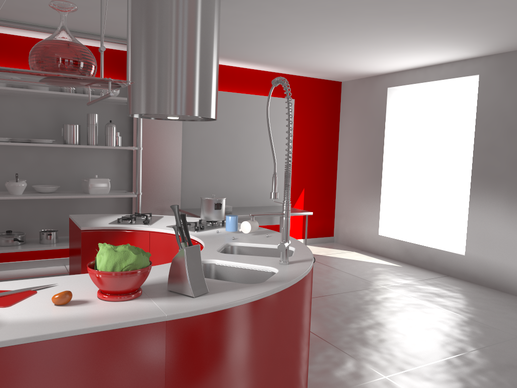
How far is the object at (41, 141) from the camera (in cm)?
444.4
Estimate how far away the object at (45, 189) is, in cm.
469.3
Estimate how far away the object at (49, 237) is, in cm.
465.3
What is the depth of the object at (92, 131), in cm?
469.3
